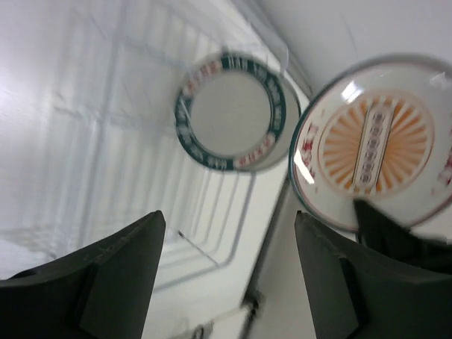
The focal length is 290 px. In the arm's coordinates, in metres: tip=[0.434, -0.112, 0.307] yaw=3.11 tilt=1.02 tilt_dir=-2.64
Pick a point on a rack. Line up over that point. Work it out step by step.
Rack: pixel (113, 164)
Spot straight below the gripper: (5, 132)
Offset right in the image ≈ 0.114 m
Offset up in the image ≈ -0.072 m
Image right, in the arm's axes = (cos(yaw), sin(yaw)) = (cos(3.11), sin(3.11)) = (-1.000, 0.032)
Image up, in the arm's axes = (-sin(yaw), cos(yaw)) = (-0.032, -1.000)
Move = offset right * image right + offset up * image up = 0.114 * (-1.000, 0.032) + (-0.072) * (-0.032, -1.000) = (-0.112, 0.076) m
New position = tip + move = (0.434, -0.112) + (-0.112, 0.076) = (0.322, -0.036) m
Length of the move = sqrt((-0.112)^2 + 0.076^2) = 0.135 m
Lined up before the move (within 0.02 m)? 0.135 >= 0.02, so no
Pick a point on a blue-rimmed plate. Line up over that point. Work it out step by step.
Blue-rimmed plate: pixel (231, 107)
Spot straight below the gripper: (5, 132)
Offset right in the image ≈ 0.272 m
Offset up in the image ≈ -0.007 m (measured in the arm's xy plane; from this camera angle, the point appears above the landing spot)
Image right, in the arm's axes = (cos(yaw), sin(yaw)) = (cos(3.11), sin(3.11)) = (-1.000, 0.032)
Image up, in the arm's axes = (-sin(yaw), cos(yaw)) = (-0.032, -1.000)
Move = offset right * image right + offset up * image up = 0.272 * (-1.000, 0.032) + (-0.007) * (-0.032, -1.000) = (-0.272, 0.016) m
New position = tip + move = (0.434, -0.112) + (-0.272, 0.016) = (0.162, -0.096) m
Length of the move = sqrt((-0.272)^2 + 0.016^2) = 0.272 m
Lined up before the move (within 0.02 m)? 0.272 >= 0.02, so no
